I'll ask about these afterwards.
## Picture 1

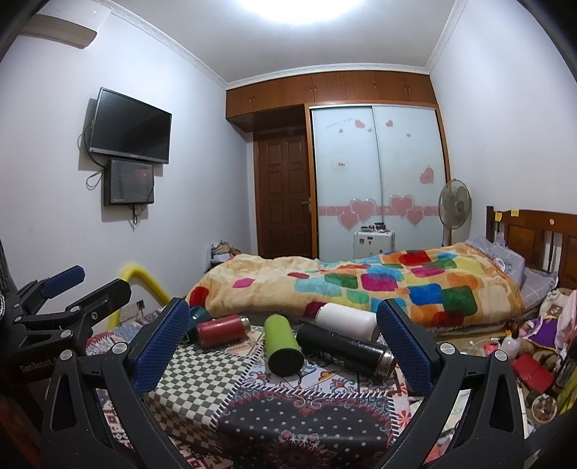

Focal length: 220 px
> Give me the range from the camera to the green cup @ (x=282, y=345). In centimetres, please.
Estimated at 37 centimeters.
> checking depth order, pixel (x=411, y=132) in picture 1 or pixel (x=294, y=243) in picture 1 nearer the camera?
Pixel (x=411, y=132) in picture 1 is in front.
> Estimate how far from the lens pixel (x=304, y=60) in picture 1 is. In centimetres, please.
It's 192 centimeters away.
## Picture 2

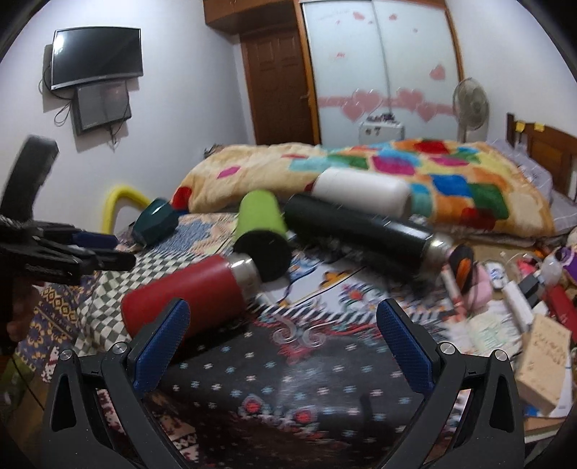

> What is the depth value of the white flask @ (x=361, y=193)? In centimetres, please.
Approximately 27 centimeters.
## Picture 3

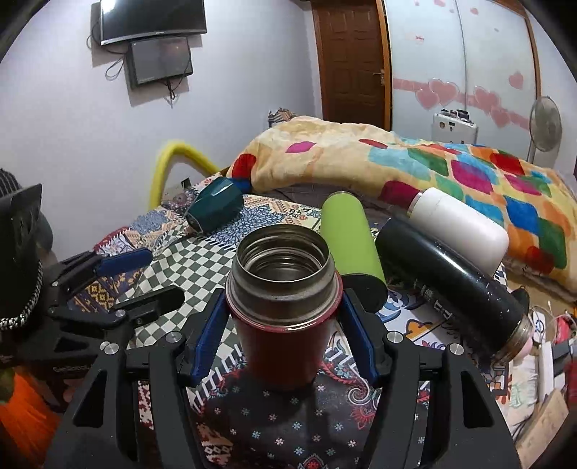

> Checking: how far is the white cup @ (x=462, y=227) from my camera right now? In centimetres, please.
19 centimeters.
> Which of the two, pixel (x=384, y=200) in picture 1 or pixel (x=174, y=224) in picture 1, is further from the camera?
The more distant is pixel (x=384, y=200) in picture 1.
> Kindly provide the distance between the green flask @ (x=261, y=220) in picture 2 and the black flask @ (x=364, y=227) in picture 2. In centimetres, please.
That's roughly 11 centimeters.
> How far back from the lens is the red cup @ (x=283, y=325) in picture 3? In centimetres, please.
Maybe 9 centimeters.
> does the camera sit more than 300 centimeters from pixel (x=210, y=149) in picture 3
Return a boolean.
False
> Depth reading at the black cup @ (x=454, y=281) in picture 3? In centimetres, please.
The depth is 16 centimeters.
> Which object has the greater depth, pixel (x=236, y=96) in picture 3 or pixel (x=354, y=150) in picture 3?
I'd go with pixel (x=236, y=96) in picture 3.
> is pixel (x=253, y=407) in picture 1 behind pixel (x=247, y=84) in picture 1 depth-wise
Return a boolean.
False
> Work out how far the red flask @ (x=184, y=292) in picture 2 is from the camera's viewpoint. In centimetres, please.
It's about 16 centimeters away.
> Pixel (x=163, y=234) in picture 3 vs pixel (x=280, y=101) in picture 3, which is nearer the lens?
It's pixel (x=163, y=234) in picture 3.
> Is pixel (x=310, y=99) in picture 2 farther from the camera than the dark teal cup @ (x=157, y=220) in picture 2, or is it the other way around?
Pixel (x=310, y=99) in picture 2, I'd say.
